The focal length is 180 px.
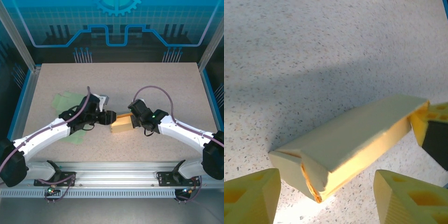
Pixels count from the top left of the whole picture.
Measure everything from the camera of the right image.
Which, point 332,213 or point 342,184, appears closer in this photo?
point 342,184

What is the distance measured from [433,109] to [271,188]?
0.186 metres

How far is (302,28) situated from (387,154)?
265 millimetres

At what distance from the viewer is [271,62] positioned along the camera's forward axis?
249mm

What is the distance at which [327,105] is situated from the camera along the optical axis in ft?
0.949

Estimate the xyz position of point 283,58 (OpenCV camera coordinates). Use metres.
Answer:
(-0.077, -0.078, 0.260)

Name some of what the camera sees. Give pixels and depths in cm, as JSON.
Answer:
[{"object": "paper box", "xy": [353, 135], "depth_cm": 15.7}]

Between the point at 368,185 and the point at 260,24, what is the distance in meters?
0.302

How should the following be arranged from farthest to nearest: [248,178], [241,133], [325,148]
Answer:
1. [241,133]
2. [325,148]
3. [248,178]

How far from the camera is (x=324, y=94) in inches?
11.38

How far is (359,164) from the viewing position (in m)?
0.173

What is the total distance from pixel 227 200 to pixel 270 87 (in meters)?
0.194

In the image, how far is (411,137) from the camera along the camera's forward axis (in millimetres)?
394

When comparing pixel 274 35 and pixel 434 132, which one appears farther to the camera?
pixel 274 35

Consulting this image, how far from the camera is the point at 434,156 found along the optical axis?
0.194 m

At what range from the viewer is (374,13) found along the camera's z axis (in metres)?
0.390

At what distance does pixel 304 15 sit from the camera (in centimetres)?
29.1

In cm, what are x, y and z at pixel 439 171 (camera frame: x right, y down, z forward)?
(23.7, 13.8, 42.9)
